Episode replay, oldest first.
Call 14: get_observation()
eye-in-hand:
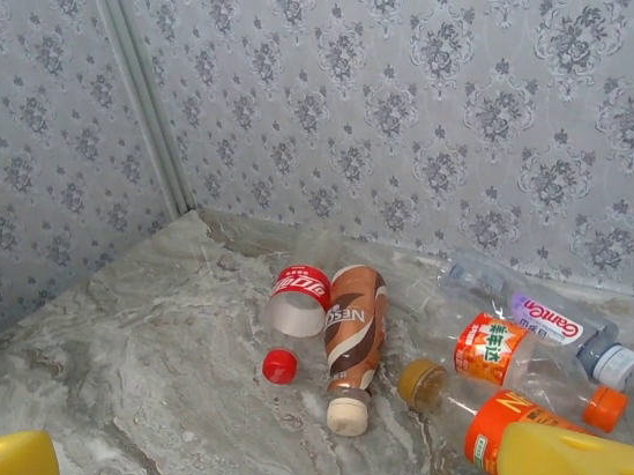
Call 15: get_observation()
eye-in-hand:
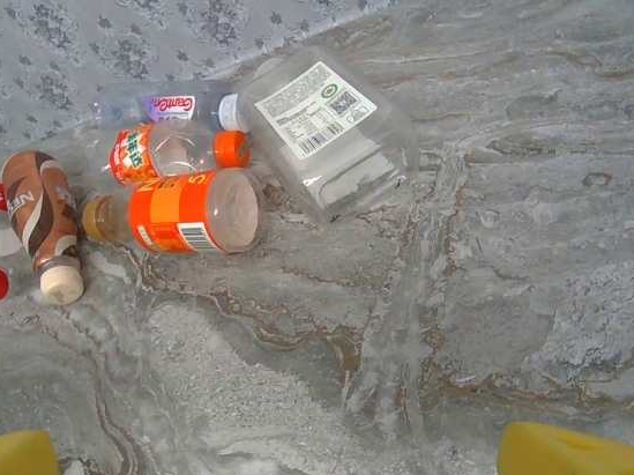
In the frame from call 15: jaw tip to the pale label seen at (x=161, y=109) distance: 37.2 cm.
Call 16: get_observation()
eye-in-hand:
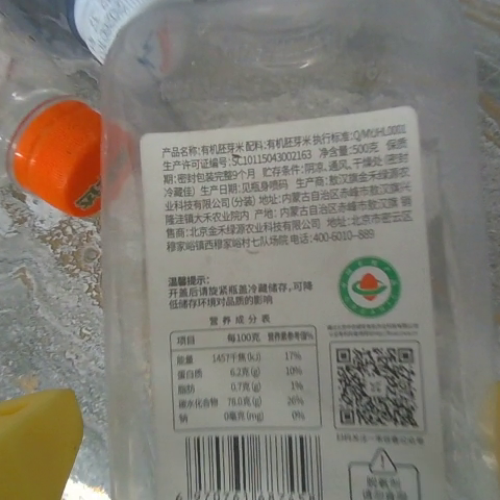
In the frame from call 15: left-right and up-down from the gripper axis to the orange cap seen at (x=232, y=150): Left by 3.1 cm, up by 1.2 cm.
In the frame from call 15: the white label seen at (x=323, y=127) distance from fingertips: 25.0 cm.
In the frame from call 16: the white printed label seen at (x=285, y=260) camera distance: 8.7 cm.
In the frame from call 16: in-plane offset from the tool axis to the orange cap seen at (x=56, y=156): Left by 5.9 cm, up by 4.9 cm.
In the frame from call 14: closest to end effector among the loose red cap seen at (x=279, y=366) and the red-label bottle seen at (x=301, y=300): The loose red cap.
